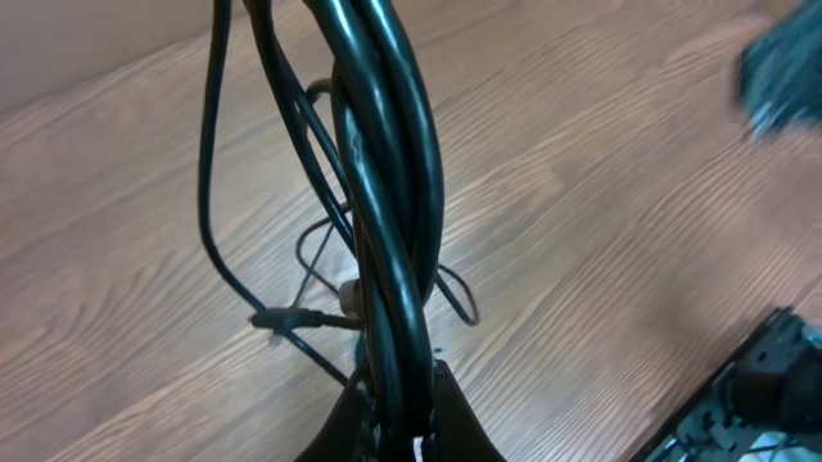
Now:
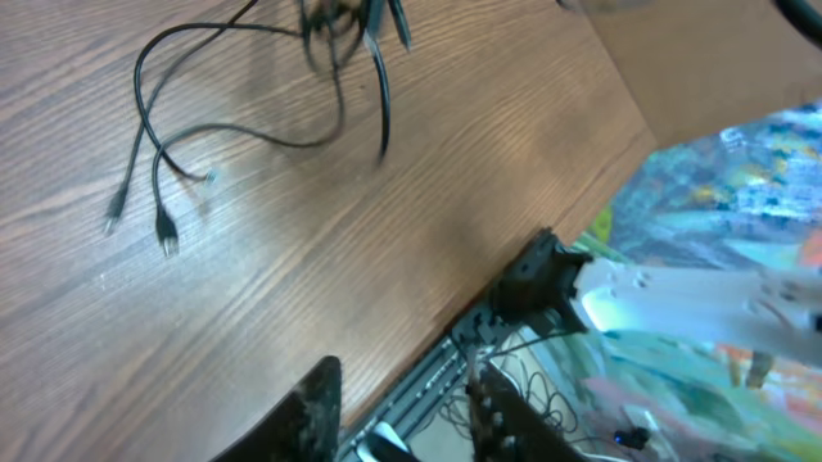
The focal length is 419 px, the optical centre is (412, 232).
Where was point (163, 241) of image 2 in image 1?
hidden
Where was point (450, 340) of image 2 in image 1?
[674, 441]
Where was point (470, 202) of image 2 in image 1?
[680, 278]
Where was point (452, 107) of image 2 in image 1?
[648, 178]
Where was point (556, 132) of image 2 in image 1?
[782, 191]
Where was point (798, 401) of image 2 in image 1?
out of view
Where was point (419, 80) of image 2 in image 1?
[609, 155]
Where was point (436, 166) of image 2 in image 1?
[636, 241]
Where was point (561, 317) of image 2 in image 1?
moved
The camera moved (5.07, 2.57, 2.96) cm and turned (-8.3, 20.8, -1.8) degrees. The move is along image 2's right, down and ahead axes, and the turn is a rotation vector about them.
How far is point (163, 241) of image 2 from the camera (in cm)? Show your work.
Same point in image 1: hidden, so can't triangulate
Depth by eye ≈ 41.7 cm
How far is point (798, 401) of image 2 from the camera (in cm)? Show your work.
Same point in image 1: out of view, so can't triangulate
Depth by eye ≈ 101.8 cm
